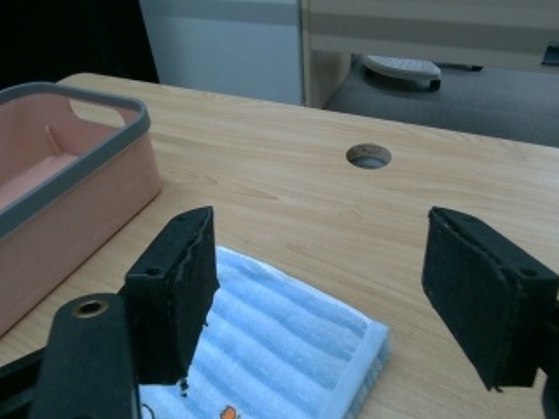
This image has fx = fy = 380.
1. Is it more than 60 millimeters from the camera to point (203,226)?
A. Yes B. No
A
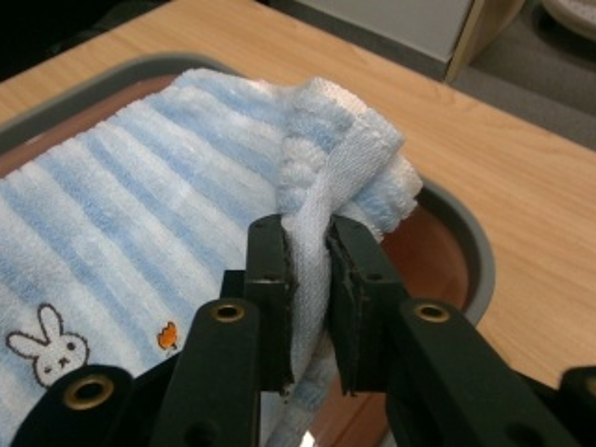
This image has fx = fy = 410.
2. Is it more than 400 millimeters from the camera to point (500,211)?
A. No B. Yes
A
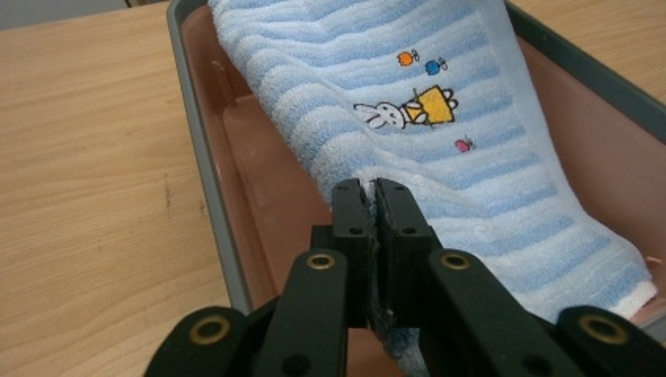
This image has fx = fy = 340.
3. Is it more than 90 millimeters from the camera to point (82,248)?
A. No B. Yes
B
